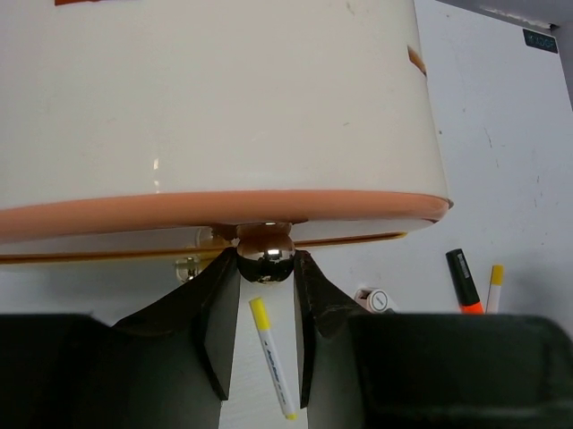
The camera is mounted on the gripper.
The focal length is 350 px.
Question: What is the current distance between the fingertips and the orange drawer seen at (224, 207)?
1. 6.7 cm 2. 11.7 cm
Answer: 1

